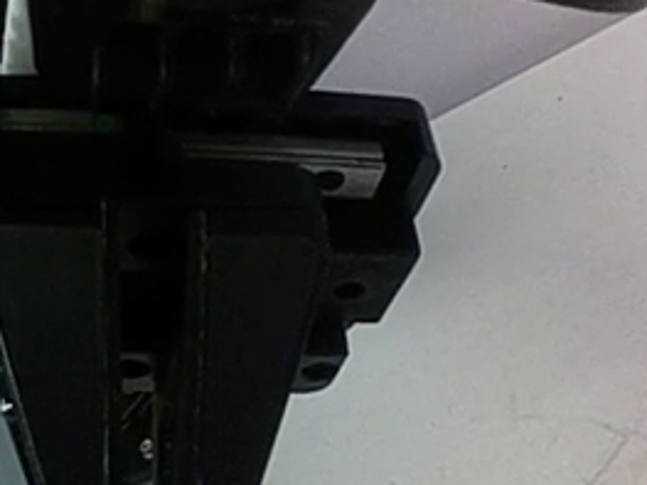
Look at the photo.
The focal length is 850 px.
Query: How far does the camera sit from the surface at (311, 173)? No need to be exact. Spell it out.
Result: fourteen centimetres
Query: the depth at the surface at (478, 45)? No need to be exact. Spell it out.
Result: sixty-nine centimetres
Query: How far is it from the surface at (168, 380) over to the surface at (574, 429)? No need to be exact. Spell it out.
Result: thirty-six centimetres
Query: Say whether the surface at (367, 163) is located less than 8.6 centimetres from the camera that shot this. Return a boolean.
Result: false
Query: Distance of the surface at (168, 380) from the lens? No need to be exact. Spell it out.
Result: thirteen centimetres
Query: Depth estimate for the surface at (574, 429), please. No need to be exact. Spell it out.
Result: forty-four centimetres
